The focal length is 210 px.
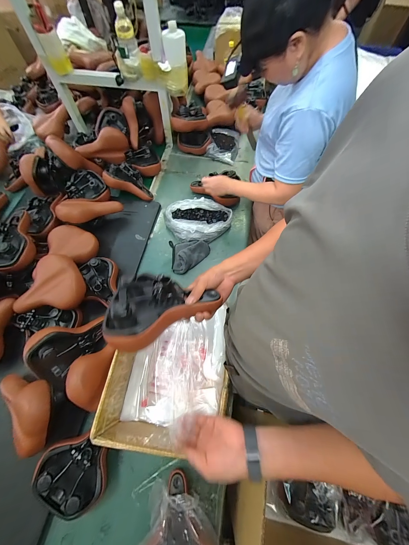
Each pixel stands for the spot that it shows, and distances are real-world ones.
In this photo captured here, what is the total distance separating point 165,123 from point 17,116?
96.9 centimetres

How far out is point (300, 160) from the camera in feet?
2.025

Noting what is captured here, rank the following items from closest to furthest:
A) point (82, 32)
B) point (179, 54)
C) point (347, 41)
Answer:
point (347, 41)
point (179, 54)
point (82, 32)

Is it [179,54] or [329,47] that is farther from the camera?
[179,54]

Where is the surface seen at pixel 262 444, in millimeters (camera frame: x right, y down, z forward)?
(97, 288, 344)

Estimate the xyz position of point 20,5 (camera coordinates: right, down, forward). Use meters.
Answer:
(-0.756, -1.097, 0.845)

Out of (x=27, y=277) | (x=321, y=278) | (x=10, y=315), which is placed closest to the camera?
(x=321, y=278)

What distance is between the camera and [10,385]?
61.6 cm

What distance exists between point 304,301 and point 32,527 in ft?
3.185

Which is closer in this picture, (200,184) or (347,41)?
(347,41)

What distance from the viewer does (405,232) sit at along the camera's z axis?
149 mm

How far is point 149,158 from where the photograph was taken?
1052 millimetres

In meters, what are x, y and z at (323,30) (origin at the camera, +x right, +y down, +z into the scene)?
(0.288, -0.585, 0.498)

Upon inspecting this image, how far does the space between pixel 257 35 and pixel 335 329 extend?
676mm

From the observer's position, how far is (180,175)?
1126 mm

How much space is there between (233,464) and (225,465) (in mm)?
13

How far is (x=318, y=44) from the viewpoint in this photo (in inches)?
20.31

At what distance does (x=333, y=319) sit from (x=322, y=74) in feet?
2.112

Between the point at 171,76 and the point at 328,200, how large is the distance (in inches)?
44.01

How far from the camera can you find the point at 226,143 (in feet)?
3.935

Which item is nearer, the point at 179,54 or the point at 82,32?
the point at 179,54

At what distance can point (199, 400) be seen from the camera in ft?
2.045

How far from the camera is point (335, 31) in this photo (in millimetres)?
509
